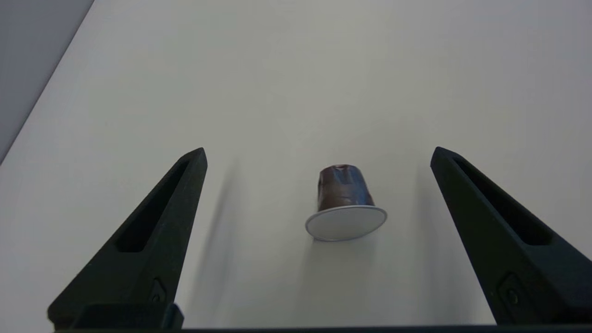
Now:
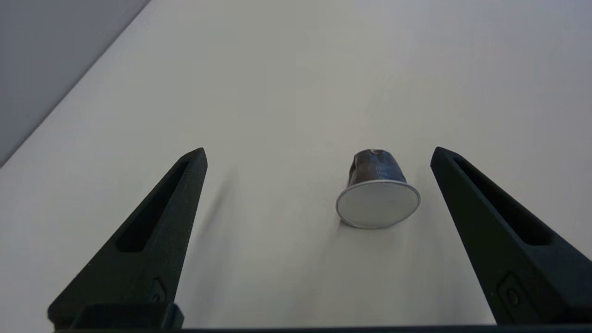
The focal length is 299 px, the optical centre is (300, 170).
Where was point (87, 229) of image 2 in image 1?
[68, 269]
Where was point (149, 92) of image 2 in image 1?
[107, 115]
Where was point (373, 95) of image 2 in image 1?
[339, 91]
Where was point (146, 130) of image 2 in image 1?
[111, 158]
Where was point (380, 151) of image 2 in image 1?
[345, 167]
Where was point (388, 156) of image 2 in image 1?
[355, 172]
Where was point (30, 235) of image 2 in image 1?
[12, 282]
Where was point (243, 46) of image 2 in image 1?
[199, 50]
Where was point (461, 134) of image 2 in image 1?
[432, 126]
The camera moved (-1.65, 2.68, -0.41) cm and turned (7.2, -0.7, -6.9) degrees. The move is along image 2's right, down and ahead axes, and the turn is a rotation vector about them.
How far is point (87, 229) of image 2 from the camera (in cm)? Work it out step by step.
Match in image 1: (68, 269)
Lens distortion: small
Without the rotation = (68, 269) rotated by (-7.2, 0.7, 6.9) degrees = (51, 281)
Shift in y = 281 - 229 = 52 px
Pixels from centre = 281 - 170 = 111 px
Depth = (focal length * move down - pixels from centre * move ahead) / shift = (299 * 2.68 - 111 * (-0.41)) / 52 = (801.32 - (-45.51)) / 52 = 846.83 / 52 = 16.3 cm
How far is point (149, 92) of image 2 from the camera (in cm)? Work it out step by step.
Match in image 1: (107, 115)
Lens distortion: small
Without the rotation = (107, 115) rotated by (-7.2, 0.7, 6.9) degrees = (121, 132)
Shift in y = 132 - 92 = 40 px
Pixels from centre = 132 - 170 = -38 px
Depth = (focal length * move down - pixels from centre * move ahead) / shift = (299 * 2.68 - (-38) * (-0.41)) / 40 = (801.32 - 15.58) / 40 = 785.74 / 40 = 19.6 cm
